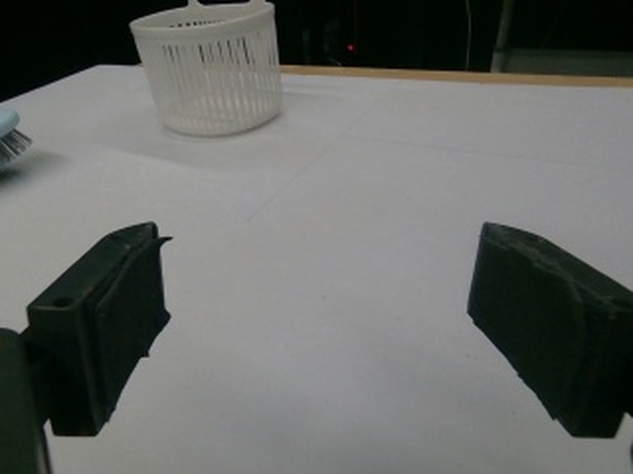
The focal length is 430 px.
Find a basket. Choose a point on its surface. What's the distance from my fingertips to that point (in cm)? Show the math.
Where the fingertips would meet: pixel (315, 269), depth ≈ 11.2 cm
Basket: pixel (204, 44), depth ≈ 33.3 cm
Ahead = object depth − fingertip depth = 33.3 − 11.2 = 22.1 cm
Right of the fingertips ≈ -6.8 cm
Down from the fingertips ≈ -15.9 cm
Total distance = √(ahead² + right² + down²) = √(22.1² + (-6.8)² + (-15.9)²) = 28.1 cm
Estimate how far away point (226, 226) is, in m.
0.27
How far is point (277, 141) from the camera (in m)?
0.36
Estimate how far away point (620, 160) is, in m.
0.27
